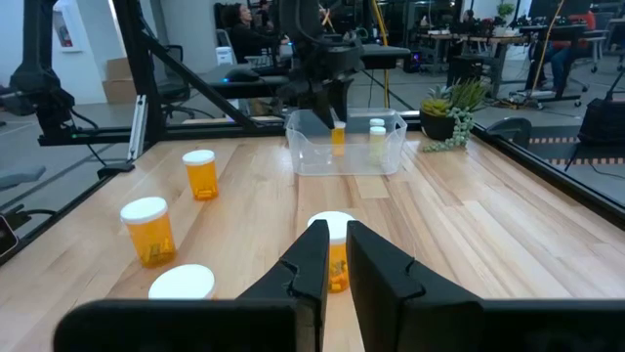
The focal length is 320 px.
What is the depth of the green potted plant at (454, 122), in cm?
68.8
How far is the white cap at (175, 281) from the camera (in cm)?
21.9
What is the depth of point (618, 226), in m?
0.377
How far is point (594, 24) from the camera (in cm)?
340.3
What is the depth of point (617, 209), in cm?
38.4
